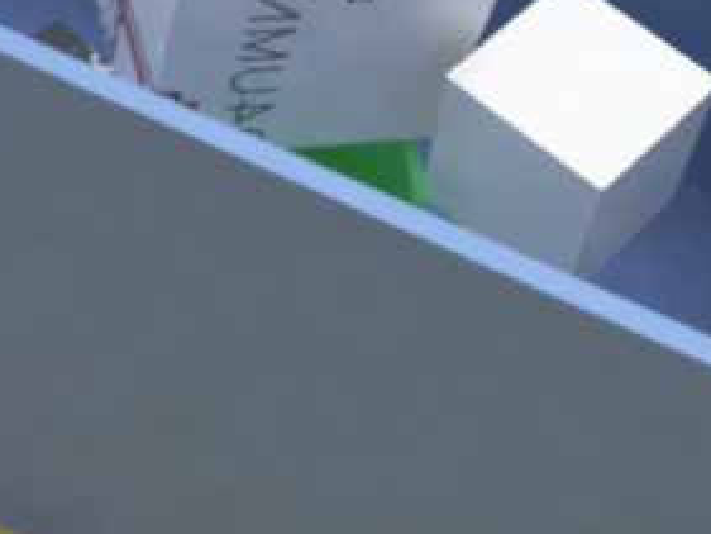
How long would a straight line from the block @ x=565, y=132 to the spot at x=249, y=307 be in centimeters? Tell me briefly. Looks like 8.1 centimeters.
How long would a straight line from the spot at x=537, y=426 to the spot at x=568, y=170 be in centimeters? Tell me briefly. Looks like 7.3 centimeters.
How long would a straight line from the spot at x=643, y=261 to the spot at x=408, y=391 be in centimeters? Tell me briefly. Looks like 23.5 centimeters.
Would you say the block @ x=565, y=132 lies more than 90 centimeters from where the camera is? no
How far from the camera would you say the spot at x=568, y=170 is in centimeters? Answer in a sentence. The spot at x=568, y=170 sits about 35.9 centimeters away.
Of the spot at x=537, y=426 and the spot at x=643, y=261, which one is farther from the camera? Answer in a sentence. My answer is the spot at x=643, y=261.
